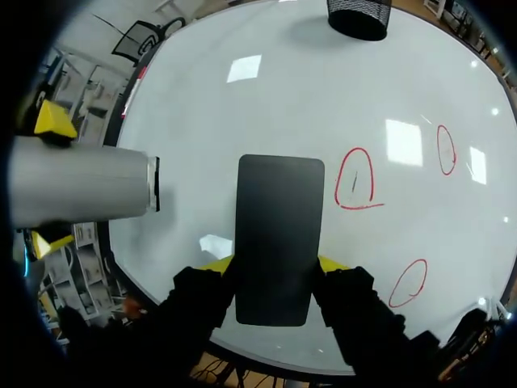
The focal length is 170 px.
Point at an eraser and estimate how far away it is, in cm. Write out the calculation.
Position in the image: (278, 226)
Endpoints: (235, 238), (318, 244)
Size in pixels = √((318 - 235)² + (244 - 238)²) = 83 px
Actual size ≈ 4.4 cm
Depth = focal length × actual size / size in pixels = 170 × 4.4 / 83 = 9.0 cm
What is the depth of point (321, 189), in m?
0.085
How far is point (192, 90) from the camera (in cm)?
17.8
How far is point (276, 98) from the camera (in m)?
0.145
